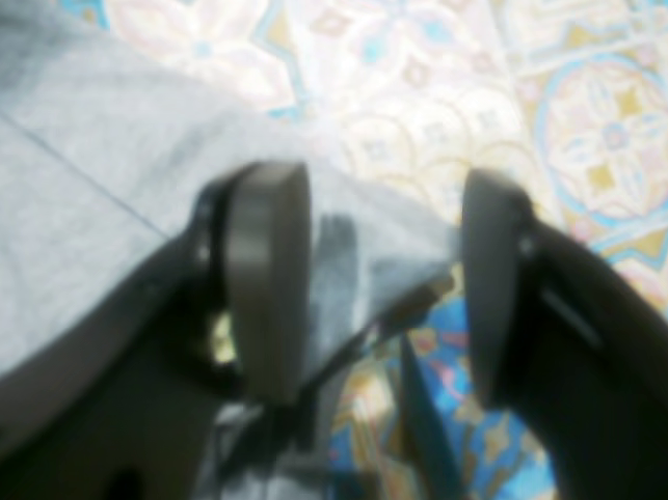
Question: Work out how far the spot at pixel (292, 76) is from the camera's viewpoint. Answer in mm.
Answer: 242 mm.

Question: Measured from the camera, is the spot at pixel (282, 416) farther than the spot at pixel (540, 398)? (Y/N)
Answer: Y.

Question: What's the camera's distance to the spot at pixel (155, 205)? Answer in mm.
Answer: 214 mm.

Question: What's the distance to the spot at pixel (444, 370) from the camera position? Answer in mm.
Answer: 236 mm.

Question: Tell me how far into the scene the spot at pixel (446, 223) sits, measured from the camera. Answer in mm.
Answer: 230 mm.

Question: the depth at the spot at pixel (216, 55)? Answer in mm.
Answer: 238 mm.

